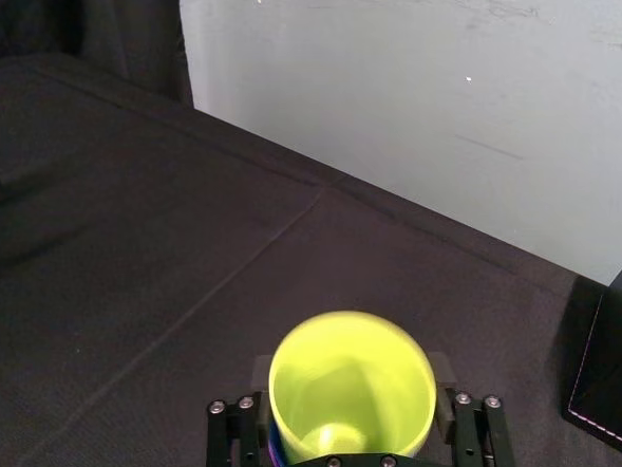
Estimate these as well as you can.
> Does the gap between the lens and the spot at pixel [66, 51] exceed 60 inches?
Nope
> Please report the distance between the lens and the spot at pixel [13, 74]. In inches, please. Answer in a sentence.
The estimated depth of the spot at pixel [13, 74] from the camera is 24.8 inches.
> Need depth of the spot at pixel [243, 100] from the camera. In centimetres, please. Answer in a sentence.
Along the camera's viewing axis, the spot at pixel [243, 100] is 90.1 centimetres out.
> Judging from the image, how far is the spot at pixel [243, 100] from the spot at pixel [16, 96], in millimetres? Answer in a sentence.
The Euclidean distance from the spot at pixel [243, 100] to the spot at pixel [16, 96] measures 424 millimetres.
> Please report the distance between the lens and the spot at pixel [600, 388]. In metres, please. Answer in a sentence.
Measured from the camera, the spot at pixel [600, 388] is 0.239 metres away.
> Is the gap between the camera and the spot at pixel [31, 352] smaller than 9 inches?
Nope
